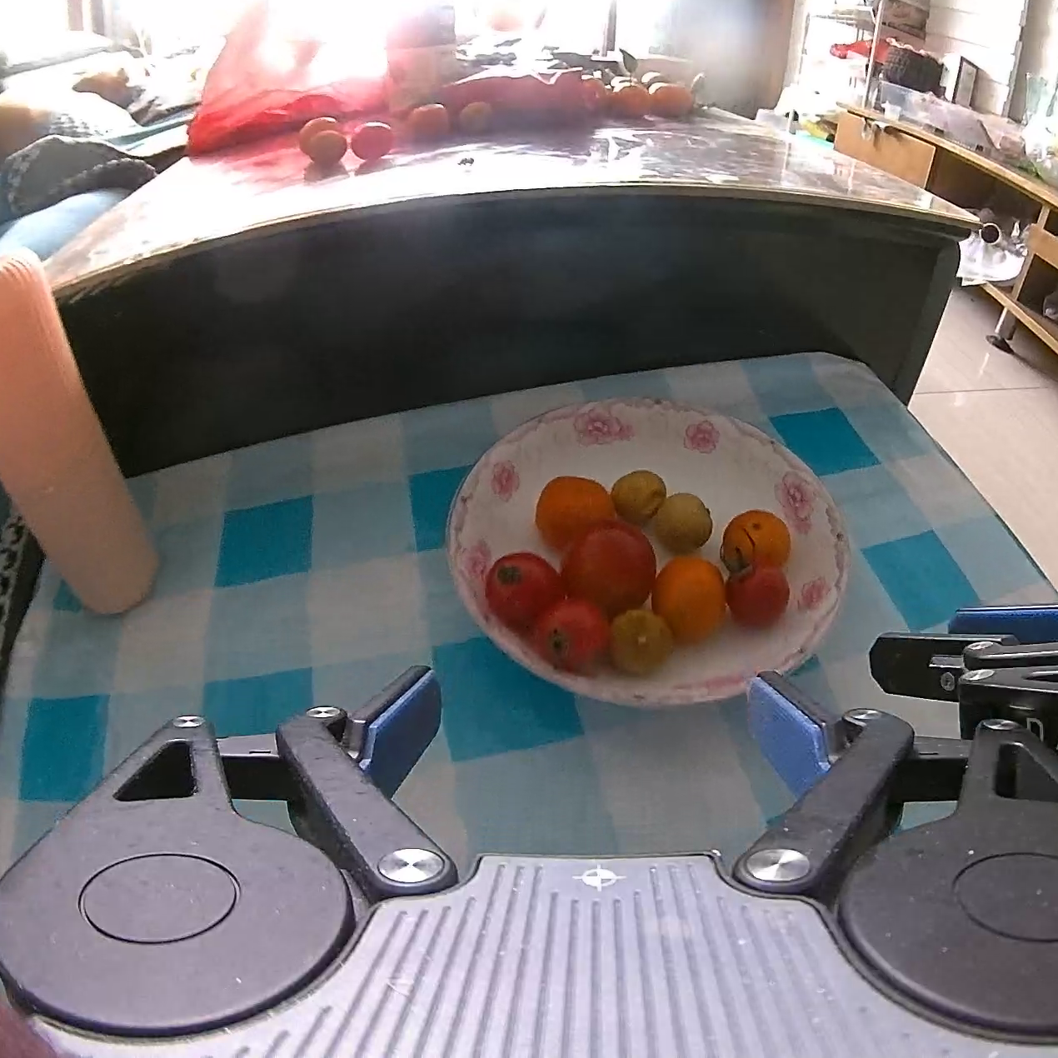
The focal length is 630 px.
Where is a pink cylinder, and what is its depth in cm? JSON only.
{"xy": [65, 506], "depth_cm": 20.2}
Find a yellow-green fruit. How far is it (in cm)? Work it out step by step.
Position in the image: (639, 635)
Edges: (641, 608), (641, 676)
Apparent span = 676 - 608 = 68 px
Actual span ≈ 2.7 cm
Depth = focal length × actual span / apparent span = 630 × 2.7 / 68 = 25.0 cm
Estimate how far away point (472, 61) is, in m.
0.483
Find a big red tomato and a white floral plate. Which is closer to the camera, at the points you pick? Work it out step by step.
Big red tomato: at (611, 559), depth ≈ 24.9 cm
White floral plate: at (717, 458), depth ≈ 32.8 cm
Comparison: 24.9 < 32.8
Answer: big red tomato
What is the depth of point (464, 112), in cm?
39.5
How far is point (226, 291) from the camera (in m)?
0.262
